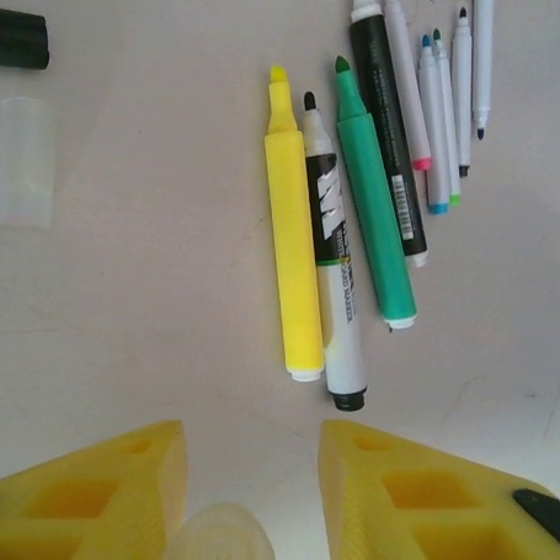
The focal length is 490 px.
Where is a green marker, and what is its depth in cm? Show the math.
Location: (373, 203)
Edge pixels: (340, 56), (402, 328)
Size in pixels = √((402 - 340)² + (328 - 56)²) = 279 px
Physical size ≈ 12.3 cm
Distance from the camera = focal length × physical size / size in pixels = 490 × 12.3 / 279 = 21.6 cm
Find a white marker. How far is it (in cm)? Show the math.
Location: (335, 289)
Edge pixels: (321, 117), (348, 410)
Size in pixels = √((348 - 321)² + (410 - 117)²) = 294 px
Physical size ≈ 12.3 cm
Distance from the camera = focal length × physical size / size in pixels = 490 × 12.3 / 294 = 20.5 cm
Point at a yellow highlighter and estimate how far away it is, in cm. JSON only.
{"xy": [291, 228], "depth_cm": 18.8}
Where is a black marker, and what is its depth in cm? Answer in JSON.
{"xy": [388, 117], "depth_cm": 21.3}
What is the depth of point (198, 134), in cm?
17.6
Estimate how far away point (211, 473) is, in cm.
18.3
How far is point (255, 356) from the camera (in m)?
0.19
